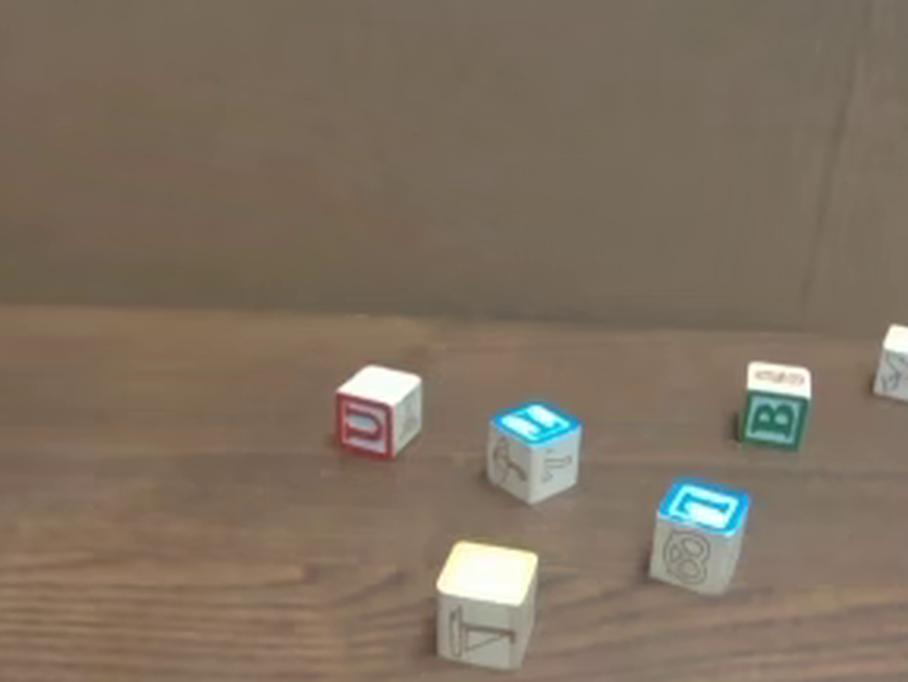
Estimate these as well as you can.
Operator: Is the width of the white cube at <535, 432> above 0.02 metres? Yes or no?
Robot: yes
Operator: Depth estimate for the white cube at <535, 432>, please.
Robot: It's about 0.438 metres away.
